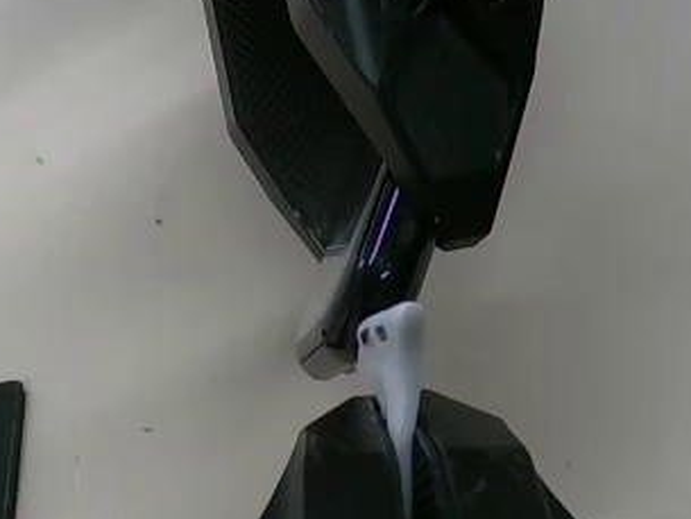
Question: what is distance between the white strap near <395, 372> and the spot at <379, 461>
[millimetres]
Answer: Approximately 22 millimeters

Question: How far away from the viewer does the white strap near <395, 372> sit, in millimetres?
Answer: Approximately 96 millimeters

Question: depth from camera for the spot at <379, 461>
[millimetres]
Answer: Approximately 76 millimeters

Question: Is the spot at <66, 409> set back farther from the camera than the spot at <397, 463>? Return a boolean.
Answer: True

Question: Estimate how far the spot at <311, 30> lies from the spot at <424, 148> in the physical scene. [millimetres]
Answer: Approximately 18 millimeters

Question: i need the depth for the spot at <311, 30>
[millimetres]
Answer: Approximately 99 millimeters

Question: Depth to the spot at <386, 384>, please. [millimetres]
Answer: Approximately 96 millimeters

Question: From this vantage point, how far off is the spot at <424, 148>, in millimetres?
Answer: Approximately 97 millimeters

